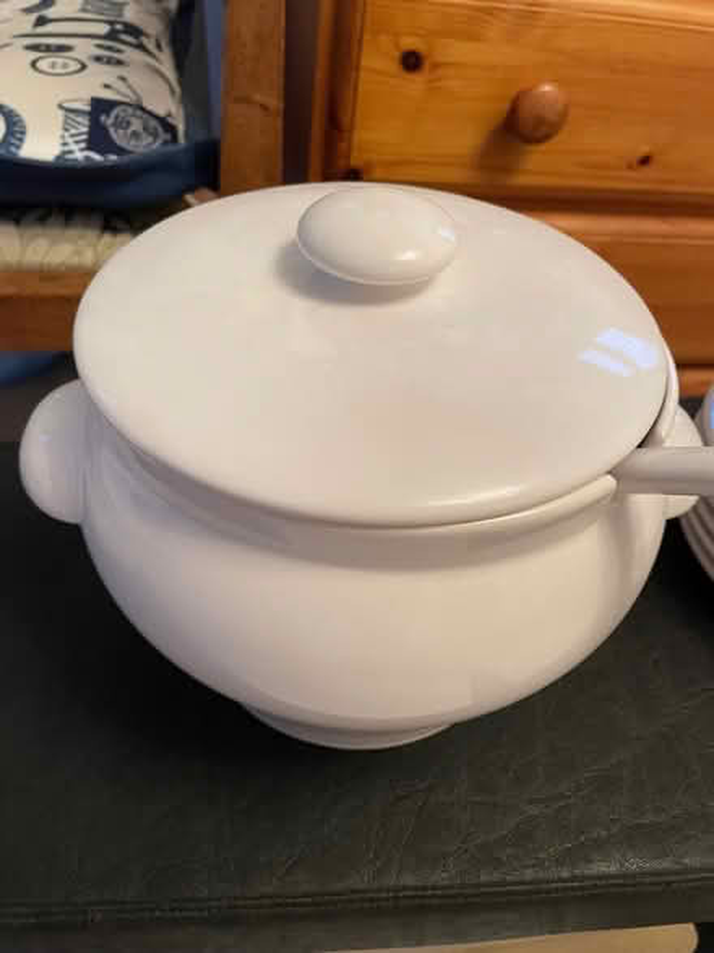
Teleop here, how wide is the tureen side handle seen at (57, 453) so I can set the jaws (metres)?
Probably around 0.03m.
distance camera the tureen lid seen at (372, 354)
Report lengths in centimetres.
About 52cm.
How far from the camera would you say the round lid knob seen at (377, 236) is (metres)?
Depth: 0.52m.
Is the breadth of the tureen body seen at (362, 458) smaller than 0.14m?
no
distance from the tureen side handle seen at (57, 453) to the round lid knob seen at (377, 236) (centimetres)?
Looks like 18cm.
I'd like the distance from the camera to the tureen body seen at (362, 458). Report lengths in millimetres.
Around 488mm.
